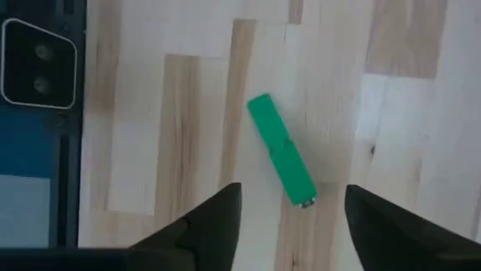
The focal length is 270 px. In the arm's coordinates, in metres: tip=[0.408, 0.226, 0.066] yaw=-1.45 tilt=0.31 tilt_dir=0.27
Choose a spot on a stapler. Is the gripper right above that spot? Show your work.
Stapler: pixel (281, 160)
Spot straight below the gripper: (290, 173)
Offset right in the image ~ -0.005 m
Offset up in the image ~ 0.008 m
Image right, in the arm's axes = (cos(yaw), sin(yaw)) = (cos(-1.45), sin(-1.45)) = (0.121, -0.993)
Image up, in the arm's axes = (-sin(yaw), cos(yaw)) = (0.993, 0.121)
Move = offset right * image right + offset up * image up = -0.005 * (0.121, -0.993) + 0.008 * (0.993, 0.121) = (0.007, 0.006) m
New position = tip + move = (0.408, 0.226) + (0.007, 0.006) = (0.415, 0.232) m
Distance to move = sqrt(0.007**2 + 0.006**2) = 0.009 m
Lined up (within 0.02 m)? 0.009 < 0.02, so yes
